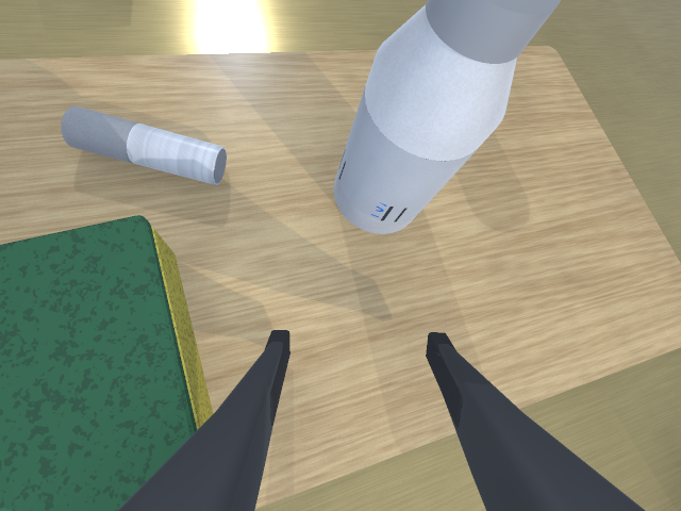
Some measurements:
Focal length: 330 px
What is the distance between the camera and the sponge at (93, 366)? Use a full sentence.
The z-distance from the camera to the sponge at (93, 366) is 9.6 centimeters.

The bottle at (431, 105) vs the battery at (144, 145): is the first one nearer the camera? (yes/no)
yes

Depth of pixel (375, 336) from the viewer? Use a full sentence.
As far as I can tell, pixel (375, 336) is 15.3 centimeters from the camera.

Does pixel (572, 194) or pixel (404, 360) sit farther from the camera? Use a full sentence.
For pixel (572, 194) versus pixel (404, 360), the deeper object is pixel (572, 194).

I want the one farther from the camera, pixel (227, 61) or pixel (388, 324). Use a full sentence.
Of the two, pixel (227, 61) and pixel (388, 324), the farther is pixel (227, 61).

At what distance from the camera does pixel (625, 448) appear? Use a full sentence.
The camera sees pixel (625, 448) at a depth of 16.1 centimeters.

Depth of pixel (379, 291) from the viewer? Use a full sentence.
Measured from the camera, pixel (379, 291) is 16.1 centimeters away.

